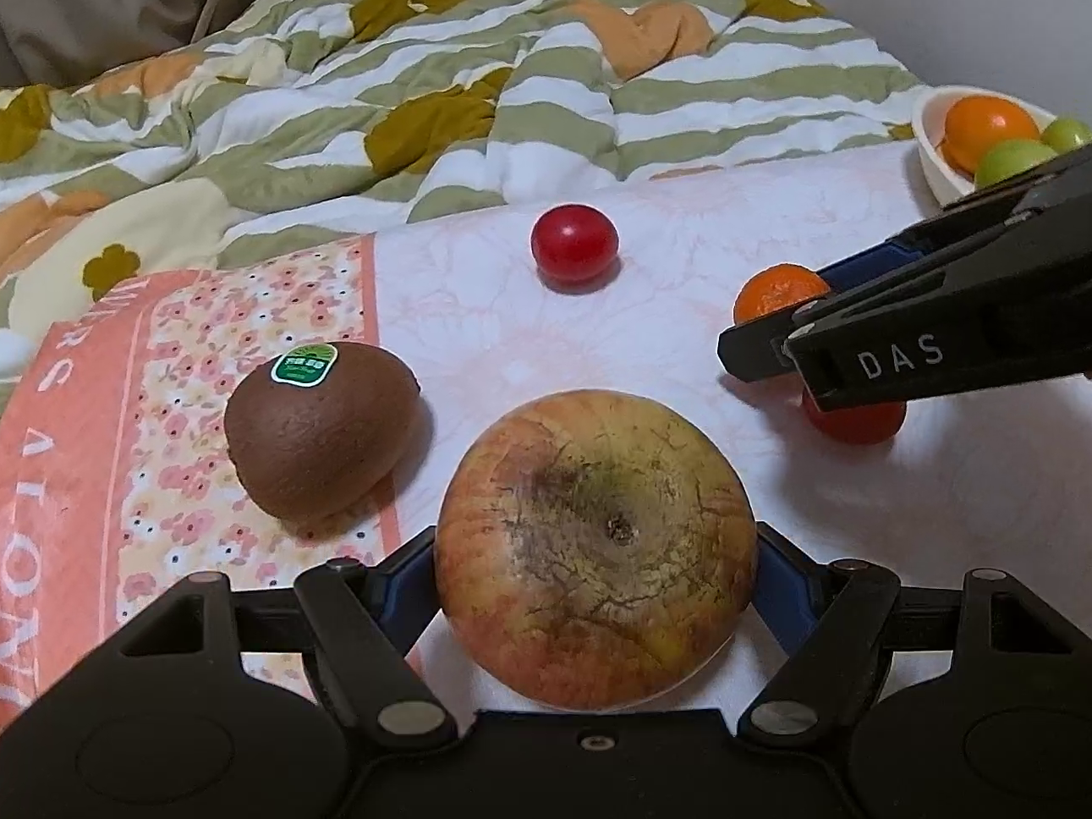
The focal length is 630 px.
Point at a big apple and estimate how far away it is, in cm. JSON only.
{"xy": [595, 545], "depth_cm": 11.3}
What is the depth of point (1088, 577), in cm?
16.8
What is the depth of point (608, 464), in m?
0.121
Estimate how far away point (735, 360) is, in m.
0.193
